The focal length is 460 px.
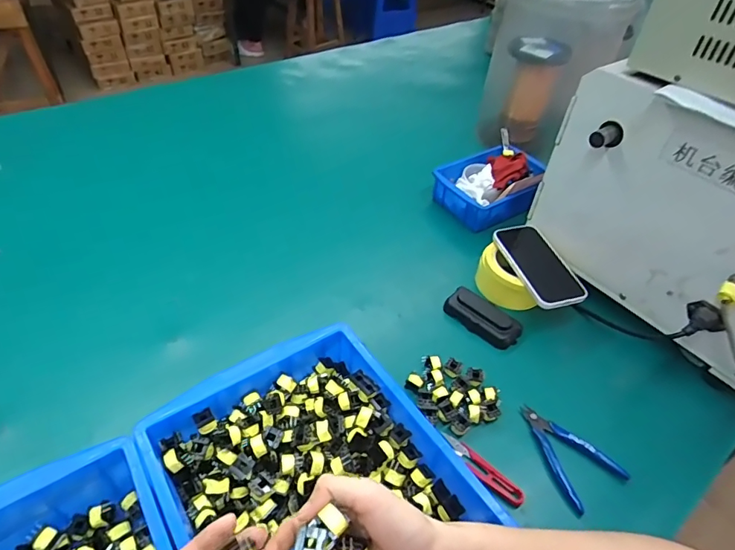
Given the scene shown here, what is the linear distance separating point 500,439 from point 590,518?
0.112 metres

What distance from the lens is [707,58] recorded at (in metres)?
0.428

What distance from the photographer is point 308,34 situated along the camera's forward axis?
2414 millimetres

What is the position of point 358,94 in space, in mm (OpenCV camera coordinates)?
(-21, -443, 1119)

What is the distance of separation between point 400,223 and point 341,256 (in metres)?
0.120

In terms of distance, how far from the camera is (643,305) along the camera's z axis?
600mm

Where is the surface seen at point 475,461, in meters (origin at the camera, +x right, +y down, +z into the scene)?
(0.118, 0.204, 0.498)

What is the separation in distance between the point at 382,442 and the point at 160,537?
199 mm

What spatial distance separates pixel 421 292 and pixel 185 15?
235.7 cm

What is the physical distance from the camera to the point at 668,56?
0.462m

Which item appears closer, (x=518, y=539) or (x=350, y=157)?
(x=518, y=539)

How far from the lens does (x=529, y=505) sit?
47.0 centimetres

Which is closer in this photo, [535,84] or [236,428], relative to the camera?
[236,428]

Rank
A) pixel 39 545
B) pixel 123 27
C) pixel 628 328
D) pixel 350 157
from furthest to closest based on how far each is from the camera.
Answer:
pixel 123 27
pixel 350 157
pixel 628 328
pixel 39 545

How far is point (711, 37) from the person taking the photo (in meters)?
0.418

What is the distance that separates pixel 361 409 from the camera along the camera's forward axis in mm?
451

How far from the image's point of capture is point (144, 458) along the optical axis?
39.6 centimetres

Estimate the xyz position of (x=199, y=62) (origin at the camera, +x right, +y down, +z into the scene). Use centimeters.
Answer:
(-92.2, -116.2, 250.0)

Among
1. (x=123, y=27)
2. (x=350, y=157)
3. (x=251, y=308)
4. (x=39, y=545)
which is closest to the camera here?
(x=39, y=545)

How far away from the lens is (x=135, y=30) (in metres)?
2.263

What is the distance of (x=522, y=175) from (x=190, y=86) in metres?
0.903

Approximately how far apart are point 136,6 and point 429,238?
230.6 cm

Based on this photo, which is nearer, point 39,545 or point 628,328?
point 39,545
